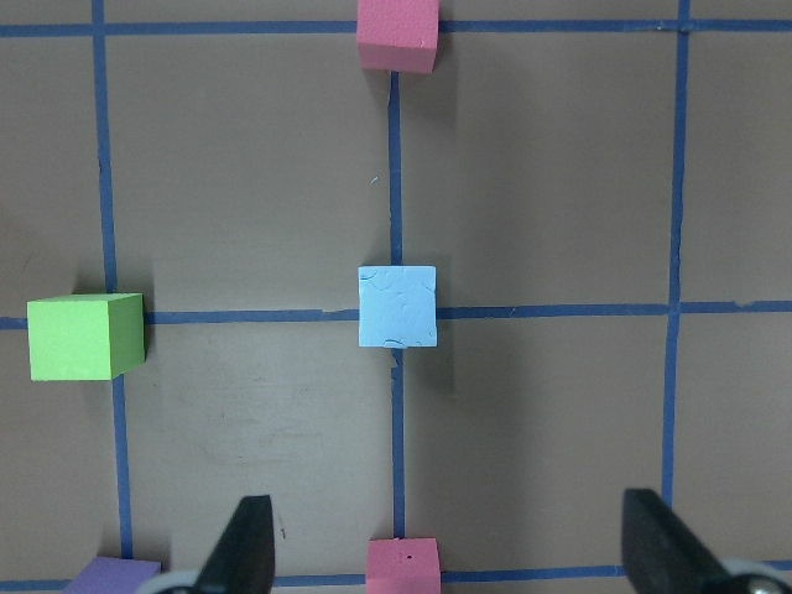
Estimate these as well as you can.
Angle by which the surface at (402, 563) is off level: 83°
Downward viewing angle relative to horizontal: 85°
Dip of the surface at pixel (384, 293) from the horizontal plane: 2°
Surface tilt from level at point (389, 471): 0°
